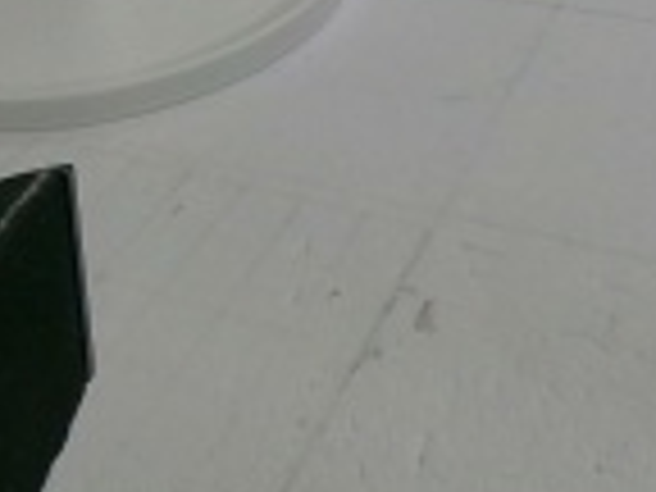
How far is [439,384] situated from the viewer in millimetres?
232

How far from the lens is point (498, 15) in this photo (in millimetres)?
355

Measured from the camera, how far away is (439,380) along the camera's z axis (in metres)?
0.233

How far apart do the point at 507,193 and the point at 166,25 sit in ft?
0.466

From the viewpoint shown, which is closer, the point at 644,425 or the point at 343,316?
the point at 644,425

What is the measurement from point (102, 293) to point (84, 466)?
55 mm

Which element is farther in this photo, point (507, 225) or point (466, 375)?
point (507, 225)

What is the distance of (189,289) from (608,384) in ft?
0.357

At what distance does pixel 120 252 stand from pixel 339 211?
6.2cm

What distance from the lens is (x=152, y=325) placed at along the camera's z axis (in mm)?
254

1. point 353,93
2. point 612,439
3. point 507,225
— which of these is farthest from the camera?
point 353,93

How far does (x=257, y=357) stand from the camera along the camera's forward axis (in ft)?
0.799

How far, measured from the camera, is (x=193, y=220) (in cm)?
28.4

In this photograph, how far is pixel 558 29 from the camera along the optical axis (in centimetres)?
34.5

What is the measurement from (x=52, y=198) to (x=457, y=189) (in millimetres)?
198

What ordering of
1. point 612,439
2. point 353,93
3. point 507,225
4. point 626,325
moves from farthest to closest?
1. point 353,93
2. point 507,225
3. point 626,325
4. point 612,439

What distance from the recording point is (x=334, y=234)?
0.274 metres

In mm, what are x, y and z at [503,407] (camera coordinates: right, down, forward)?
(40, 36, 226)

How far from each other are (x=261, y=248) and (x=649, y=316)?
103 mm

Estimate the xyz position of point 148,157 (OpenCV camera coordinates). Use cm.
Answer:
(-5.6, -2.8, 30.8)

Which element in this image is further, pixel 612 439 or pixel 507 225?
pixel 507 225

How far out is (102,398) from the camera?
0.238m

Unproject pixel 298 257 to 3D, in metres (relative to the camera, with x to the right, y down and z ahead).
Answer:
(-0.008, 0.003, 0.269)
